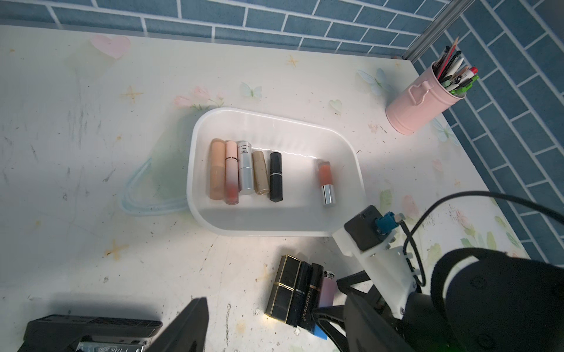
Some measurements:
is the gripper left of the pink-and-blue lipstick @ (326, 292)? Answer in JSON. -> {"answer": true}
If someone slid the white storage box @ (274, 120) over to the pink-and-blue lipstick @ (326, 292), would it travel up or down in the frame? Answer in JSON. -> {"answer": "down"}
